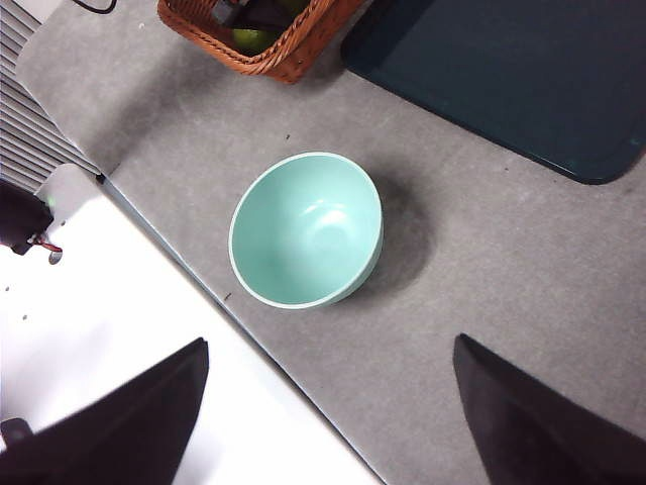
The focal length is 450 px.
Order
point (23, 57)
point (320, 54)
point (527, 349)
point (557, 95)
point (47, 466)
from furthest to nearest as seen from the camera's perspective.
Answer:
1. point (23, 57)
2. point (320, 54)
3. point (557, 95)
4. point (527, 349)
5. point (47, 466)

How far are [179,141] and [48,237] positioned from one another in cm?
18.1

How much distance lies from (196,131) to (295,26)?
159mm

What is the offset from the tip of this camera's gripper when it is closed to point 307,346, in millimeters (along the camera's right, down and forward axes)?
(-20, 52, 232)

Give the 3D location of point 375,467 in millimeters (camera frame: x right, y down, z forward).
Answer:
(30, 153, 309)

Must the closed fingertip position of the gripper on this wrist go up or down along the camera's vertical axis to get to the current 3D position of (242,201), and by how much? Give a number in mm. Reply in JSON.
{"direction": "up", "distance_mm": 60}

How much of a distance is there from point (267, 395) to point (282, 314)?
0.063 m

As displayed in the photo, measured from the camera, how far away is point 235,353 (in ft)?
1.231

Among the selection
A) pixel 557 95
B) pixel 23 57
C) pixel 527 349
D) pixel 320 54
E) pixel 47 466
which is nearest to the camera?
pixel 47 466

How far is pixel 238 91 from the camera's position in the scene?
473mm

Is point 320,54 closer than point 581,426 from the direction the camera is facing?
No

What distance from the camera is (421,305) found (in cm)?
33.3

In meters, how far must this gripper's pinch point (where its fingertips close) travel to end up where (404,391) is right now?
0.215

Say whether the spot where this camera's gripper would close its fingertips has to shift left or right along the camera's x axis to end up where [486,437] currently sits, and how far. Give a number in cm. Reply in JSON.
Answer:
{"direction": "right", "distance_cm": 3.4}

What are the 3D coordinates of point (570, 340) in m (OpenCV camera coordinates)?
(0.153, 0.063, 0.291)

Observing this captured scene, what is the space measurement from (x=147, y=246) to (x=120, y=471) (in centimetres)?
39.4

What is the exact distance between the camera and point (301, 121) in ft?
1.413

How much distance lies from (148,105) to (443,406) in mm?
440

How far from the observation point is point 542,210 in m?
0.323

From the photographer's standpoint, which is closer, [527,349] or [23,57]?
[527,349]

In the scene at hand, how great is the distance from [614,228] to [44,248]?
0.534 m

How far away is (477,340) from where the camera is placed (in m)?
0.311

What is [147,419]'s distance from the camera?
9.0 cm

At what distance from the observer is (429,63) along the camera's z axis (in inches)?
15.54

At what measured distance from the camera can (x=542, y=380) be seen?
0.952 ft

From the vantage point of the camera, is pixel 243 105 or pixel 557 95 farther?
pixel 243 105

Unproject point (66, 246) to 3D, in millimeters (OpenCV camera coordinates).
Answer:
(-283, 5, 488)
